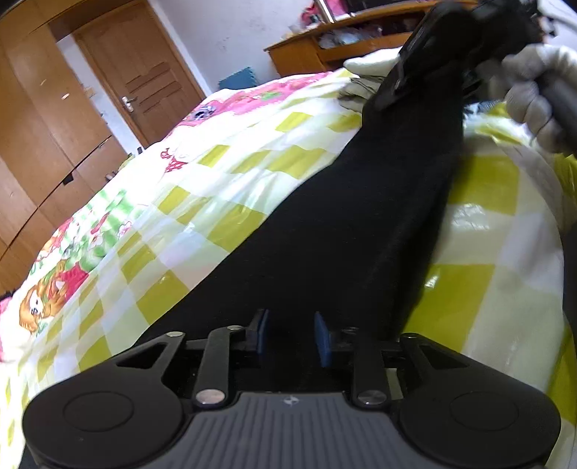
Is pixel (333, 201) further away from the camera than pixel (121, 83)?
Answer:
no
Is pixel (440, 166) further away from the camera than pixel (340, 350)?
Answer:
yes
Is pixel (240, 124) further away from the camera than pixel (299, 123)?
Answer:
yes
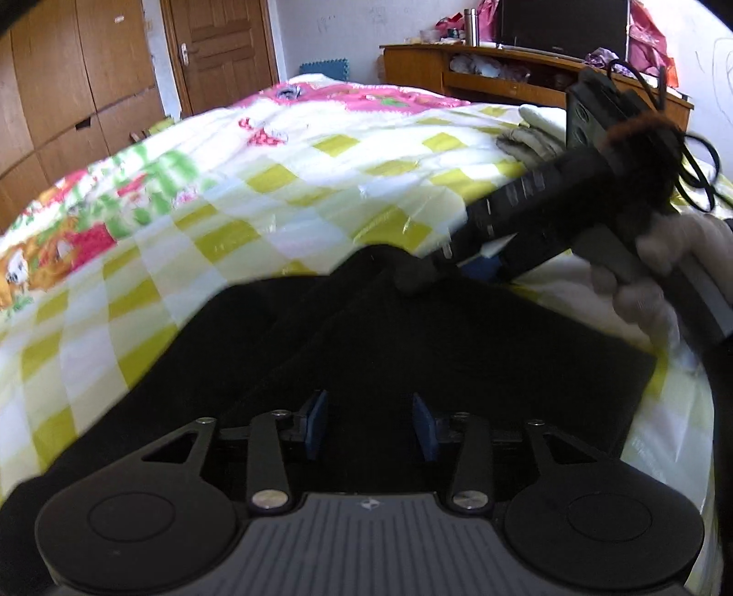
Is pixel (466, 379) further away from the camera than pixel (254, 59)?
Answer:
no
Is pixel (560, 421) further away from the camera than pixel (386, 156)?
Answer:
no
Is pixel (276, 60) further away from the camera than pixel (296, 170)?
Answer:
yes
